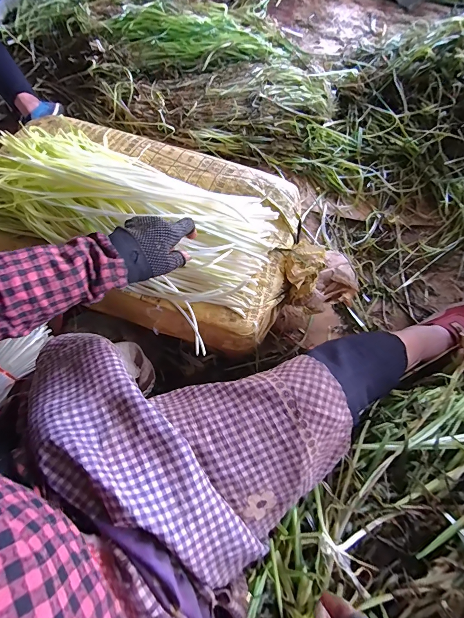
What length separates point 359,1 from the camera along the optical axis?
1.093 m

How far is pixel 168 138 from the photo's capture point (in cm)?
78.7

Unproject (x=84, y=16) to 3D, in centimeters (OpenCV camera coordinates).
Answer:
(-43.4, -86.2, 80.9)

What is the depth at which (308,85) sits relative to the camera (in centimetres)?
83.1

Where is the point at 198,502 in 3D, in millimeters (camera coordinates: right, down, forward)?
(-33, 176, 327)

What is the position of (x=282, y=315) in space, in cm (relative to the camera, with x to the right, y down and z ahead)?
(10.5, 0.7, 70.6)

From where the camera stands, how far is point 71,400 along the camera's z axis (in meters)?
0.359

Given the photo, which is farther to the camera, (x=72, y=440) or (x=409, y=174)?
(x=409, y=174)

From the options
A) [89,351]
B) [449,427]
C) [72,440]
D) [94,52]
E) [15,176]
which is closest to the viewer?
[72,440]

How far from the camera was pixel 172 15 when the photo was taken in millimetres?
808

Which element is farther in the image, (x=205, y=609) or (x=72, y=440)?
(x=205, y=609)

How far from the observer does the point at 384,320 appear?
0.732 m

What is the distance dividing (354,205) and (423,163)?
0.635 feet

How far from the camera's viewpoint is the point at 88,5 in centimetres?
81.9

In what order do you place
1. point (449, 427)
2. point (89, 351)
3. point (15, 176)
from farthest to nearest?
point (449, 427)
point (15, 176)
point (89, 351)

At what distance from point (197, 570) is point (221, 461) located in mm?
86

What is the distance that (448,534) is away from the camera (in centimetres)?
47.9

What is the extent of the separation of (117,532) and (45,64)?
121.5 cm

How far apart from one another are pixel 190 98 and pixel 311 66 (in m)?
0.369

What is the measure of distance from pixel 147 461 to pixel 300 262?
1.298 feet

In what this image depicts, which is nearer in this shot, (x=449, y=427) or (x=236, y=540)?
(x=236, y=540)

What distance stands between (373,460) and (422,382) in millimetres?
220

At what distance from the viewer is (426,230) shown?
799 mm
